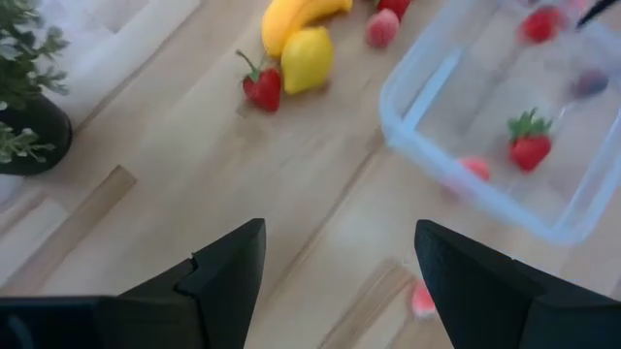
If the gripper's lateral error is its position minus the pink berry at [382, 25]'s, with leftward positive in the camera view, is that error negative or positive? Format: JSON

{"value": "positive"}

If a vertical line is drawn on the image halfway between the strawberry at [531, 143] and the pink berry, is the pink berry to its right or left? Format: JSON

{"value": "left"}

Which direction, left or right, in the camera's frame, would you tell someone to slide the strawberry at [531, 143] so it sits level with the gripper side to side? Format: JSON

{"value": "left"}

